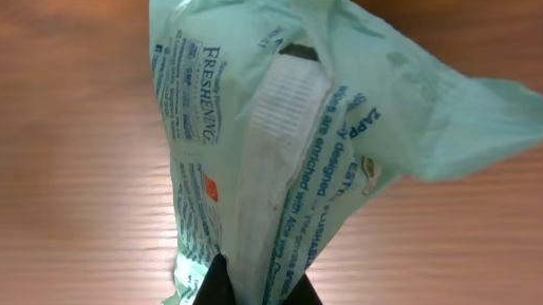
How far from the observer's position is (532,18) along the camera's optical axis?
4.33 inches

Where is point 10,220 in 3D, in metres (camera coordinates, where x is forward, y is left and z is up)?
(0.128, 0.104, -0.027)

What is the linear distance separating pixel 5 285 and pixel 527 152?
0.209 m

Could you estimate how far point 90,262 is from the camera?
133mm

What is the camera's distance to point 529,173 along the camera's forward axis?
0.405 feet

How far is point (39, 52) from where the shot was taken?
0.111 m

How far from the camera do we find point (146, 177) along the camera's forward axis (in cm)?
12.4

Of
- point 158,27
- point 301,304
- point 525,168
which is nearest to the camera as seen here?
point 301,304

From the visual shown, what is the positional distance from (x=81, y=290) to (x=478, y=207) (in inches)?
6.24

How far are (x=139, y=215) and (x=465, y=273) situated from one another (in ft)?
0.414

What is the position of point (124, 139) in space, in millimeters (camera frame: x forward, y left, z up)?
(120, 53, 5)

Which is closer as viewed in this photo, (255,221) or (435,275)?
(255,221)

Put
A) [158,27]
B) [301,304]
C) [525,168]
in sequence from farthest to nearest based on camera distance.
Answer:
[525,168]
[158,27]
[301,304]

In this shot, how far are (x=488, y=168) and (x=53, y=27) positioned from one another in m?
0.155

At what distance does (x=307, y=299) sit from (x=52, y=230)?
11.3 cm

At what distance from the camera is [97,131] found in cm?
11.9

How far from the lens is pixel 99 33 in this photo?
110 mm

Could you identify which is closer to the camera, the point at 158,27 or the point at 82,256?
the point at 158,27

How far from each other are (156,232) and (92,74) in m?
0.063

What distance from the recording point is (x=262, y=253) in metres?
0.071

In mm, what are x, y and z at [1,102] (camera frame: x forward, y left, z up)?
(116, 97, 18)

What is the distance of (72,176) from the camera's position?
0.405 ft

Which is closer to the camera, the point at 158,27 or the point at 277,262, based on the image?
the point at 277,262
